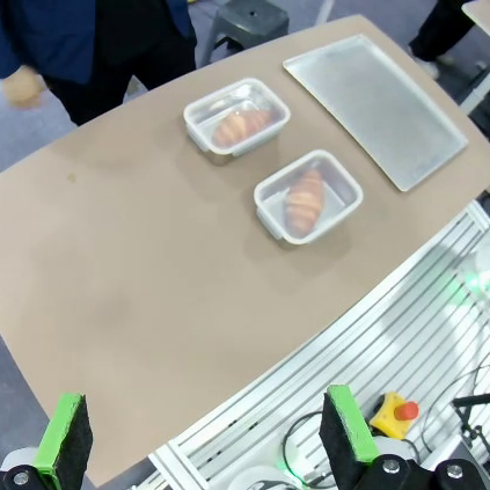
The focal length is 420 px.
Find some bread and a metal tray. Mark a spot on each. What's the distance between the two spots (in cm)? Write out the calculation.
Bread: at (305, 197), depth ≈ 73.8 cm
Metal tray: at (408, 136), depth ≈ 86.0 cm
Difference across the image ≈ 34.6 cm
Depth difference = 86.0 - 73.8 = 12.2 cm
Straight-line distance = √(difference across the image² + depth difference²) = √(34.6² + 12.2²) = 36.7 cm
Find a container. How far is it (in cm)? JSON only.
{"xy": [343, 194], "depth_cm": 77.1}
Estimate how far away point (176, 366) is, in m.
0.678
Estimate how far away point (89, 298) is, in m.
0.699
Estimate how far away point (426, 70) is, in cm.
209.3
